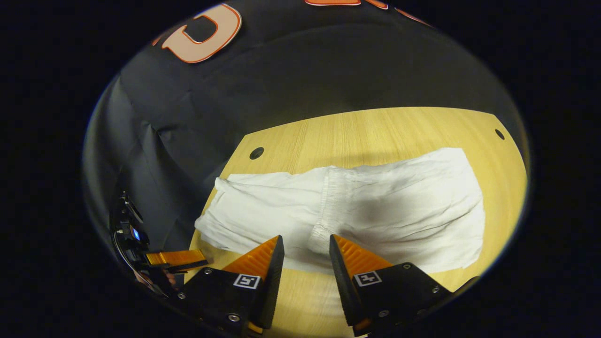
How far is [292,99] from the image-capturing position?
14.75 inches

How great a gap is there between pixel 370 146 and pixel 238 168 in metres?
0.408

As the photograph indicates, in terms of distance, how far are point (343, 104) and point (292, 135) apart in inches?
7.42

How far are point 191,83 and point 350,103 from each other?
471 millimetres

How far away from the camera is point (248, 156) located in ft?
1.593

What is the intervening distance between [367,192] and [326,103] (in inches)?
11.90

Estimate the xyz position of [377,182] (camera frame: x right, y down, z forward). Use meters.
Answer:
(0.133, 0.019, 0.239)

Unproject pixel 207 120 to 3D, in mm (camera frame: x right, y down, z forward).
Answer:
(-295, -187, 384)

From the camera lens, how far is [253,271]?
0.245 feet

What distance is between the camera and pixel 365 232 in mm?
190

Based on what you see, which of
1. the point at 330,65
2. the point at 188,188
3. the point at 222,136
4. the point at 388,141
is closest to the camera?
the point at 330,65

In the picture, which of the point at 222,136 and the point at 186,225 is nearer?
the point at 222,136

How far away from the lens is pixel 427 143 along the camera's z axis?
0.890 feet

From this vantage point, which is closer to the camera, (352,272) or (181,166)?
(352,272)

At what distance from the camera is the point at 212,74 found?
0.270 meters

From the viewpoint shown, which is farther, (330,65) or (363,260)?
(330,65)

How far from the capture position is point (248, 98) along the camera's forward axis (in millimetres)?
365

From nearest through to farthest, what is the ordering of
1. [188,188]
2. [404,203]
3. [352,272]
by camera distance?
[352,272] < [404,203] < [188,188]

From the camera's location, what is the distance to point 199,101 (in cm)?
32.9

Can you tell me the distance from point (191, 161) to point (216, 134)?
0.556 feet

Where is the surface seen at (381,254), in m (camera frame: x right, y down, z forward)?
(0.109, 0.127, 0.156)

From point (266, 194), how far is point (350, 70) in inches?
15.26

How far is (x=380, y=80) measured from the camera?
0.899ft
